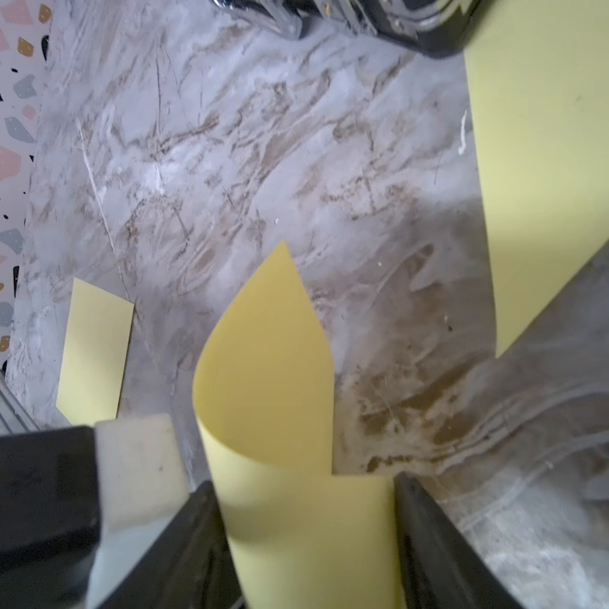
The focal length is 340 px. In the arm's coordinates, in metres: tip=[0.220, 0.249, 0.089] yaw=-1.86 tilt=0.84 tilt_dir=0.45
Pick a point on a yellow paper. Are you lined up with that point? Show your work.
Yellow paper: pixel (603, 85)
Going straight down, the gripper lands at: (414, 440)
Error right in the picture ≈ 0.075 m
Error up in the picture ≈ 0.128 m
Picture right, in the arm's axes = (cos(yaw), sin(yaw)) = (cos(-1.86), sin(-1.86)) = (-0.285, -0.958)
Picture up, in the arm's axes = (-sin(yaw), cos(yaw)) = (0.958, -0.285)
Move = error right * picture right + error up * picture up = 0.075 * (-0.285, -0.958) + 0.128 * (0.958, -0.285) = (0.101, -0.108) m
Goal = tip + move = (0.220, 0.249) + (0.101, -0.108) = (0.321, 0.141) m
Length of the move = sqrt(0.101^2 + (-0.108)^2) = 0.148 m
Lined up (within 0.02 m)? 0.148 >= 0.02, so no
